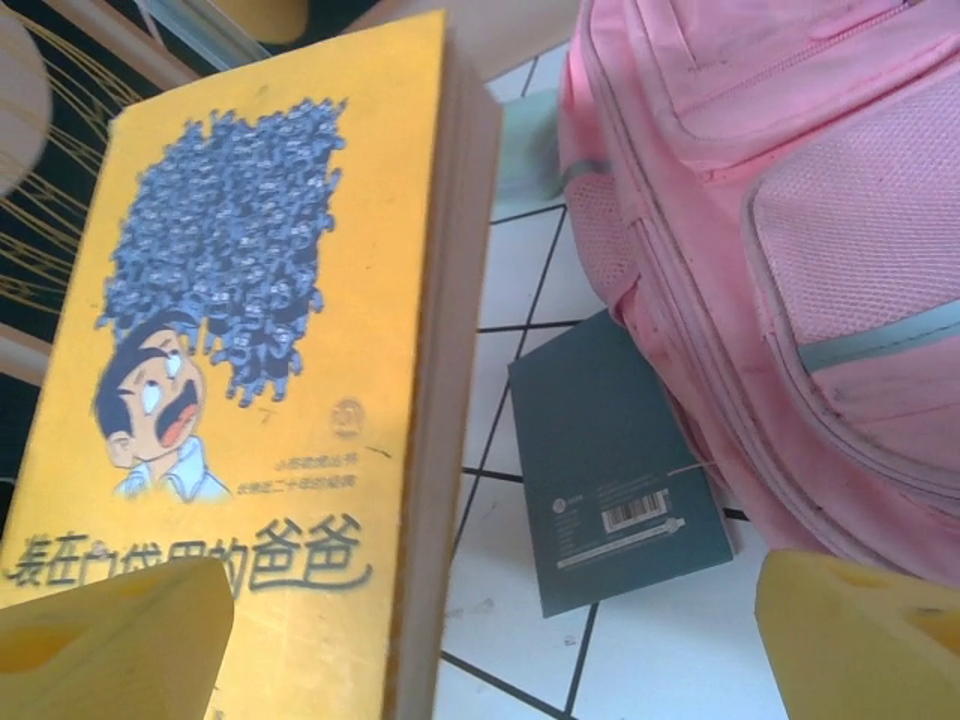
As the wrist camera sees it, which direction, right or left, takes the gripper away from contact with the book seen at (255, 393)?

right

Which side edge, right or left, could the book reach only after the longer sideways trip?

right

